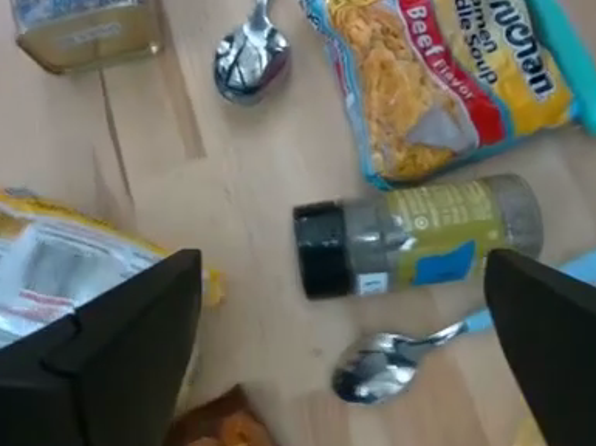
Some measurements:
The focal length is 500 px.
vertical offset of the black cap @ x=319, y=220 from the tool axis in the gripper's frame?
4 centimetres down
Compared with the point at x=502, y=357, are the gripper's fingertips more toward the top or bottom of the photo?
top
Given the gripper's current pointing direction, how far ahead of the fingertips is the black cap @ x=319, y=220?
10 centimetres
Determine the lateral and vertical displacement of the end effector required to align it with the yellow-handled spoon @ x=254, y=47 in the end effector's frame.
4 centimetres left, then 3 centimetres up
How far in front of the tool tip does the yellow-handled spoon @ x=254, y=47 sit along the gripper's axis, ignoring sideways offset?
18 centimetres
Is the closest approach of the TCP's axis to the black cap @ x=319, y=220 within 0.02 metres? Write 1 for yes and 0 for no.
0
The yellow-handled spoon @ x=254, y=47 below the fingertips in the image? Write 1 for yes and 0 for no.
0
